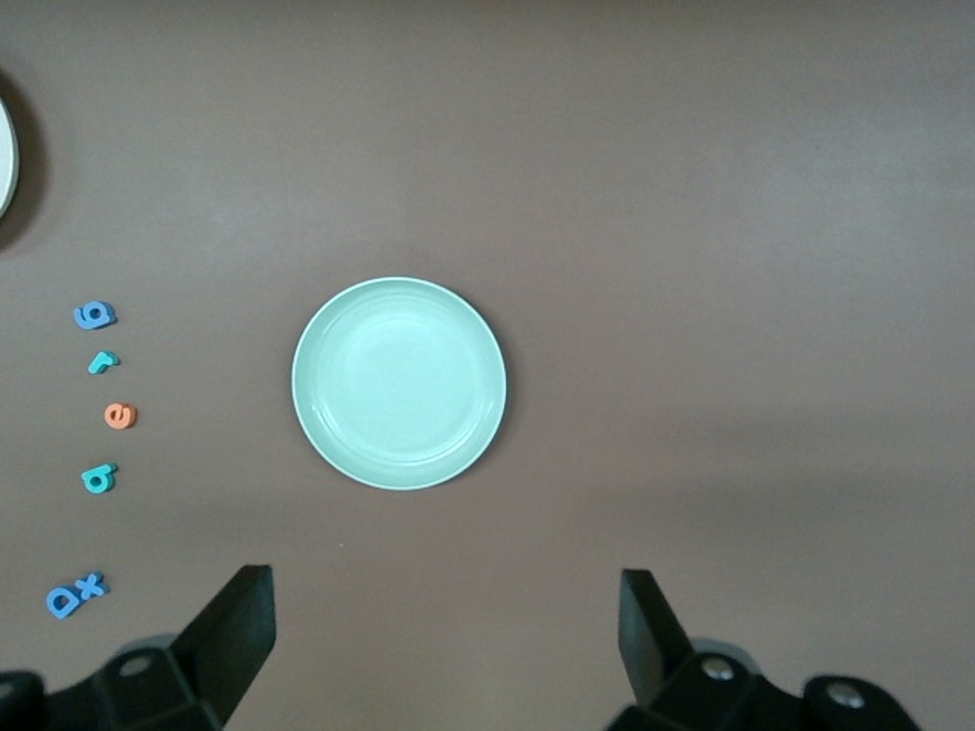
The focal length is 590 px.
<question>Where is the green plate at pixel (398, 373) left-right relative to the gripper fingers, and how far? A rough figure will do. Tell me briefly.</question>
<answer>It comes to 7 centimetres to the left.</answer>
<question>The green plate at pixel (398, 373): how far in front of the fingers, along the direction the hand points? A rough figure will do. Tell me briefly.</question>
<answer>Still 40 centimetres.</answer>
